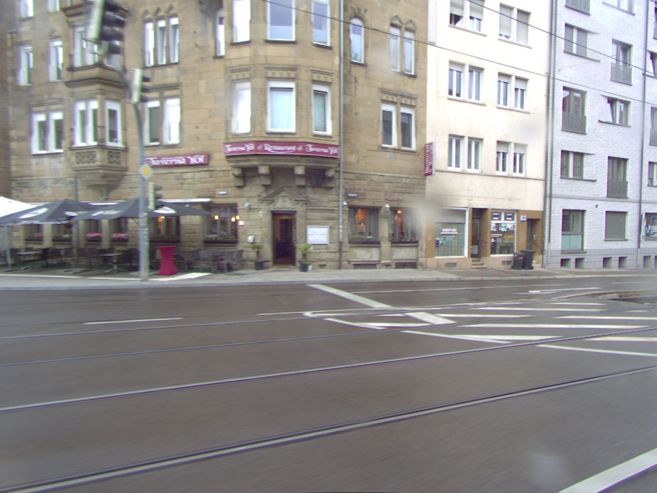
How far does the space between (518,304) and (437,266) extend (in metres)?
10.5

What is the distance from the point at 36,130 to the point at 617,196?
34670 millimetres

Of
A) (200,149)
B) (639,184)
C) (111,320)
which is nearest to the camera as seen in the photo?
(111,320)

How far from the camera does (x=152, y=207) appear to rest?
1356cm

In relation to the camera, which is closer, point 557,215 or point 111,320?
point 111,320

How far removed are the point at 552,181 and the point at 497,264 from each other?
625 cm

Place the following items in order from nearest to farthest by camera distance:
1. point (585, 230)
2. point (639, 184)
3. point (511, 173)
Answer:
point (511, 173)
point (585, 230)
point (639, 184)

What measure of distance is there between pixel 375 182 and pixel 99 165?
1286 cm

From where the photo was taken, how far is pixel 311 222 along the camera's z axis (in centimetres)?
1776

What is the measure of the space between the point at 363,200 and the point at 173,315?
12351 millimetres

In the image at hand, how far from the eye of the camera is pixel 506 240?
2257cm

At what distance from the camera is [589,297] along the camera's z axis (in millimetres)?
11001

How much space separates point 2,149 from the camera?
25.4 metres

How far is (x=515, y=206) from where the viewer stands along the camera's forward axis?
22.4 m

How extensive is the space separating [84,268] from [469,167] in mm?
18680

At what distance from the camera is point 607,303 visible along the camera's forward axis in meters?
9.63

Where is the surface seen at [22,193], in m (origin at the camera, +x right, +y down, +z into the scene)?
(-16.22, -2.69, 22.61)

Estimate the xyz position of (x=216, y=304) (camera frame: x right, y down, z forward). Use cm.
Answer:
(-248, 123, 915)

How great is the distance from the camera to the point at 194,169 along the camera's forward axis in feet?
61.1

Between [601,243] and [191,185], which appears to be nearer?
[191,185]

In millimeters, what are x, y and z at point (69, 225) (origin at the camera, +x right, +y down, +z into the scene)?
(-13040, -997, 21292)

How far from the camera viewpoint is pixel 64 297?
378 inches
